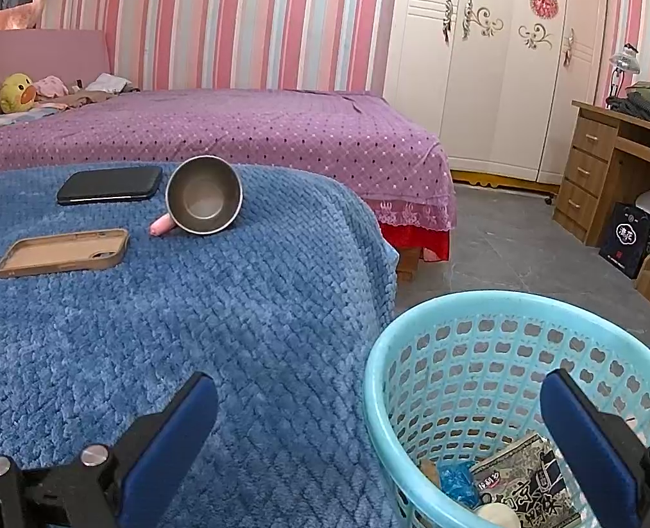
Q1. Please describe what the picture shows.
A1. The picture shows two dark gripper fingers in front of a blue textured cover holding a metal cup and two flat rectangular objects, beside a light-blue basket containing some litter, with a purple-covered bed, a pale wardrobe and a wooden desk in the background.

Q2. Depth check: which is nearer the camera, the spot at pixel column 367, row 320 or the spot at pixel column 614, row 85? Format: JSON
A2. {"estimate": "spot at pixel column 367, row 320"}

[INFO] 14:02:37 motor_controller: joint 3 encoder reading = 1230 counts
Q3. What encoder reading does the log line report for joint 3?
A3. The log line reports an encoder reading of 1230 counts.

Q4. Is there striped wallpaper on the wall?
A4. Yes, there is.

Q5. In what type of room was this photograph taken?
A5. A bedroom.

